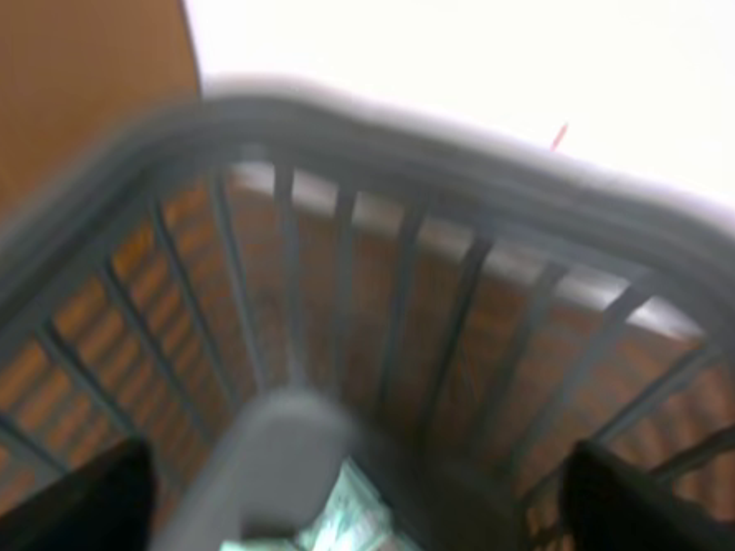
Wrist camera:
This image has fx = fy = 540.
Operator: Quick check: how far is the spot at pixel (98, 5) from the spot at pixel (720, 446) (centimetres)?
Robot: 46.4 cm
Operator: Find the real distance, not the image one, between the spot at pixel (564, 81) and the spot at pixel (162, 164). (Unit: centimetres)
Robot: 28.9 cm
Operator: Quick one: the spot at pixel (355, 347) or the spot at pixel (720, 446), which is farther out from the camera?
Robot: the spot at pixel (355, 347)
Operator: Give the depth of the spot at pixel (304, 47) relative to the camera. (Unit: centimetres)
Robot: 46.1 cm
